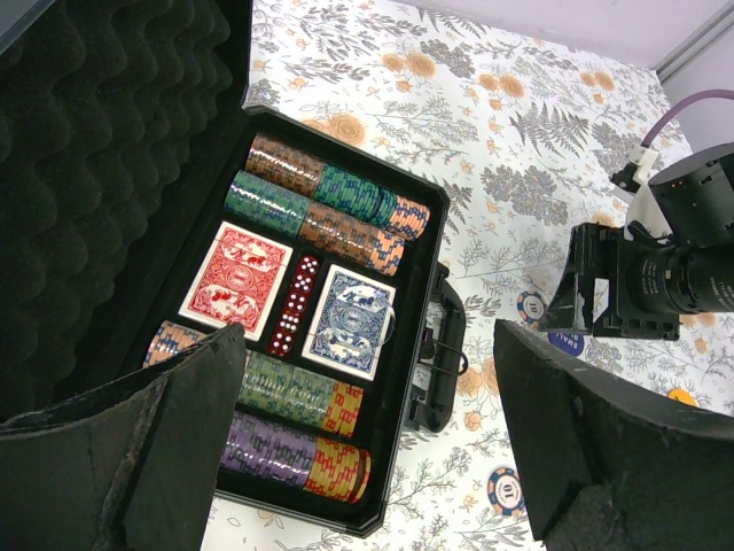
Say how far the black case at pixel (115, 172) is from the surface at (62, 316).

86 mm.

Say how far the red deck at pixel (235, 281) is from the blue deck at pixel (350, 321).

102 mm.

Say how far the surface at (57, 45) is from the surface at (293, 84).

359 mm.

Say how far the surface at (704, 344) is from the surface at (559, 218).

255 mm.

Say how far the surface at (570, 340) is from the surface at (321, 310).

293 mm.

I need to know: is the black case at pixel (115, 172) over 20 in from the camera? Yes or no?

No.

